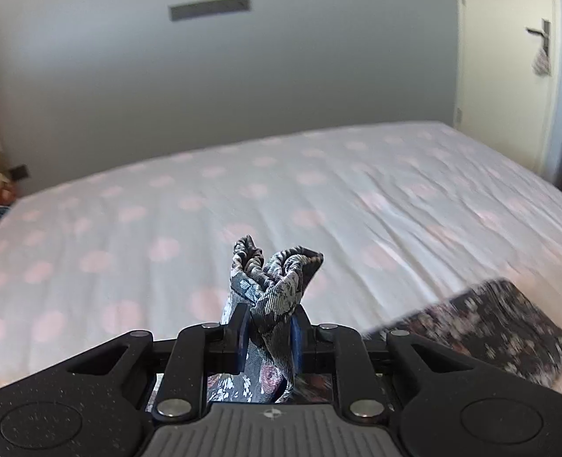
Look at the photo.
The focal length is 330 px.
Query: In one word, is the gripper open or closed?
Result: Closed
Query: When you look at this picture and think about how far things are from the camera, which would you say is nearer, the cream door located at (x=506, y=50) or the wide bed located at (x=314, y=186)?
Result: the wide bed
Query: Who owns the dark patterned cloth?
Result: Can't tell from the photo.
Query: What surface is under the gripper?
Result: A bed with a pink-dotted white sheet.
